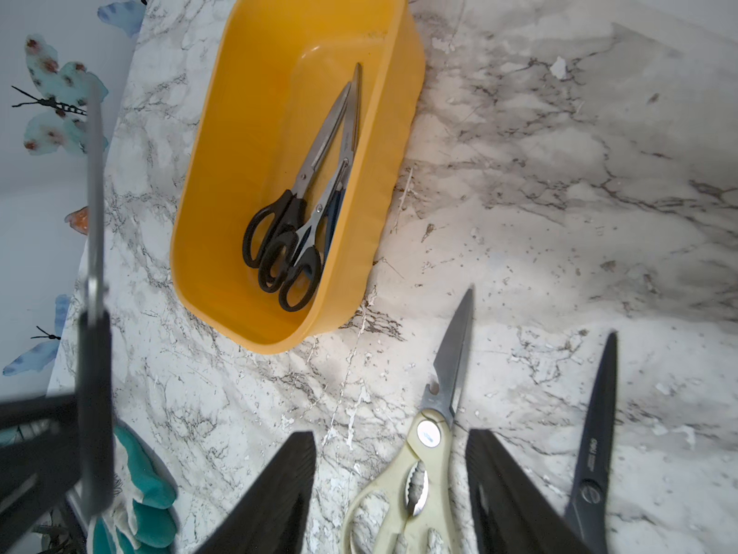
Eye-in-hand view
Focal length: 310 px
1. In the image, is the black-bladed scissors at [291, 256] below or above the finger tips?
The black-bladed scissors at [291, 256] appears above the finger tips in the image.
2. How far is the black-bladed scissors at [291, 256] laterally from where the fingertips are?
That's 7.1 cm left.
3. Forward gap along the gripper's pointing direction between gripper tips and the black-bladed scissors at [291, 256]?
That'd be 15.8 cm.
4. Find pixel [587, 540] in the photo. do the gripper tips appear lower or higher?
In the photo, the gripper tips appear higher than pixel [587, 540].
